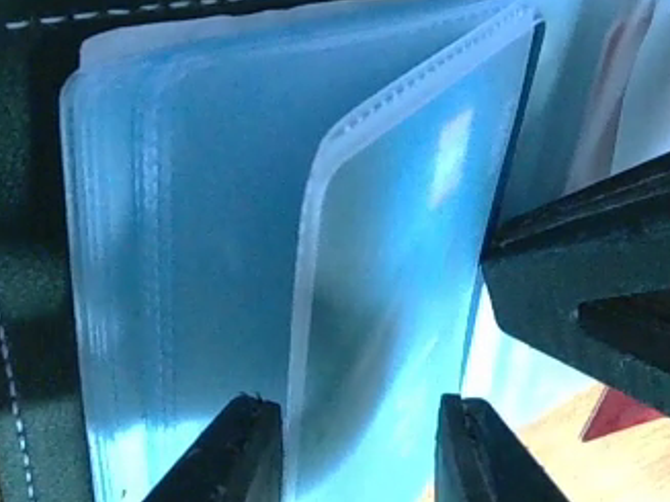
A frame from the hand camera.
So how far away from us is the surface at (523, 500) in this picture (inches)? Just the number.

2.8

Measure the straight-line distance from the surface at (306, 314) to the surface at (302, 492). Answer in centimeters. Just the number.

3.3

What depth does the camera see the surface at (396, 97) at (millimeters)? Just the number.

90

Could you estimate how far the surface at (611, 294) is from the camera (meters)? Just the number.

0.108

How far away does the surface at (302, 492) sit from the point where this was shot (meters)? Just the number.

0.118

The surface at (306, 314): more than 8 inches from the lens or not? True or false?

false

